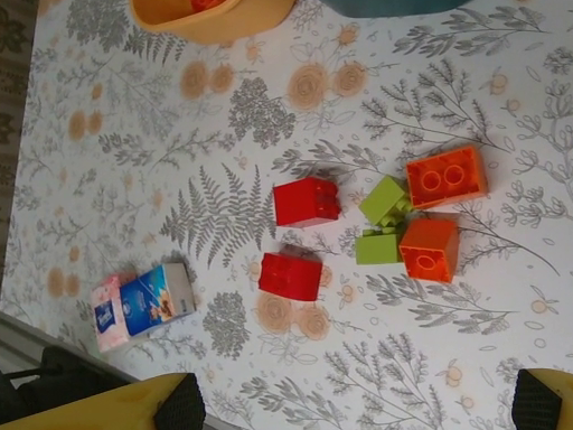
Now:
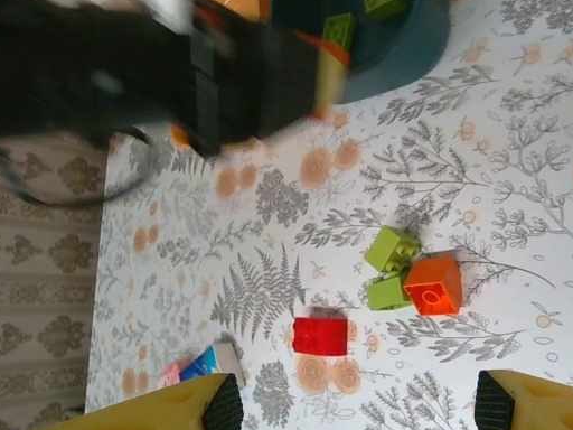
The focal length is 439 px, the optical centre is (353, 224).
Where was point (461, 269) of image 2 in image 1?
[461, 236]
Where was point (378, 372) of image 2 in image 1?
[349, 324]
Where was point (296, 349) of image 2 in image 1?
[261, 287]
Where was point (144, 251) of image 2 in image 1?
[83, 140]
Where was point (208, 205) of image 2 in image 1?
[168, 103]
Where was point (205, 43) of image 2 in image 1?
out of view
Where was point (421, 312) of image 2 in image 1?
[410, 275]
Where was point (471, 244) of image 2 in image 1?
[477, 212]
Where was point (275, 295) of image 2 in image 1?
[241, 221]
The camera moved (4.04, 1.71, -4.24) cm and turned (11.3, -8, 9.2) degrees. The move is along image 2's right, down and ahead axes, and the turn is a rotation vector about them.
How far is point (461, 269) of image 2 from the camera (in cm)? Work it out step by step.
Same point in image 1: (461, 236)
Lens distortion: small
With the camera's turn undone = (461, 236) rotated by (-11.3, 8, -9.2) degrees = (540, 303)
Parallax in x = 540 - 461 = 79 px
Pixels from centre = 540 - 353 = 187 px
Depth = (focal length · move right - pixels from centre · move ahead) / parallax = (439 · 4.04 - 187 · (-4.24)) / 79 = (1773.56 - (-792.88)) / 79 = 2566.44 / 79 = 32.5 cm
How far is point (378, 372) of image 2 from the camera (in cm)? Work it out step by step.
Same point in image 1: (349, 324)
Lens distortion: small
With the camera's turn undone = (349, 324) rotated by (-11.3, 8, -9.2) degrees = (437, 416)
Parallax in x = 437 - 378 = 59 px
Pixels from centre = 437 - 353 = 84 px
Depth = (focal length · move right - pixels from centre · move ahead) / parallax = (439 · 4.04 - 84 · (-4.24)) / 59 = (1773.56 - (-356.16)) / 59 = 2129.72 / 59 = 36.1 cm
